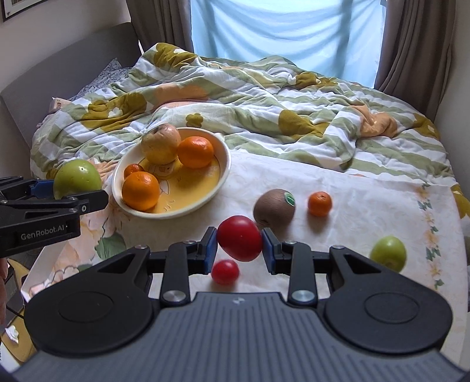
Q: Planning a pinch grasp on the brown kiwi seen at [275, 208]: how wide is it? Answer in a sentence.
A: Measured across, the brown kiwi seen at [275, 208] comes to 52 millimetres.
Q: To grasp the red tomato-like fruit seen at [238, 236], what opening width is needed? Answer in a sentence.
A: Measured across, the red tomato-like fruit seen at [238, 236] comes to 25 millimetres.
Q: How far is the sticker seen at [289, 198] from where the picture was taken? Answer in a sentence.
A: The camera's distance to the sticker seen at [289, 198] comes out to 271 millimetres.
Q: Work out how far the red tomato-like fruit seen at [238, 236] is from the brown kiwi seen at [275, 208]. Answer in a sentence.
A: The distance from the red tomato-like fruit seen at [238, 236] to the brown kiwi seen at [275, 208] is 140 millimetres.
